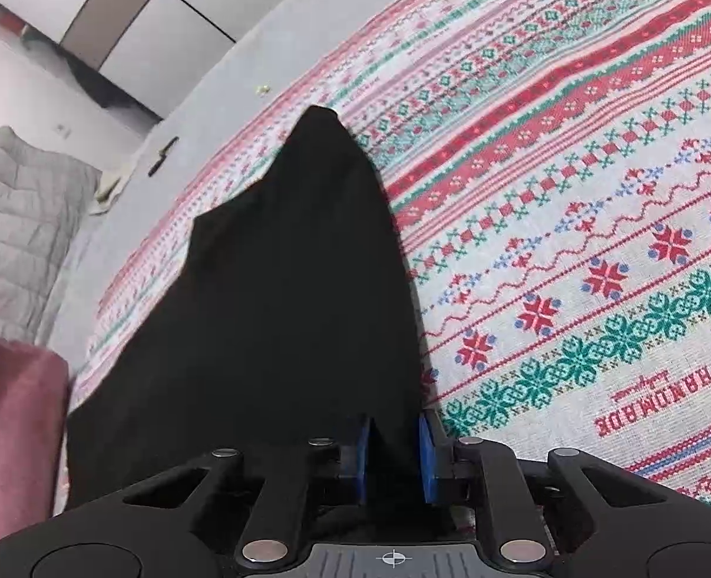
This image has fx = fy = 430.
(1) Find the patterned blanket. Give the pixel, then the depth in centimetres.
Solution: (659, 215), 14.2 centimeters
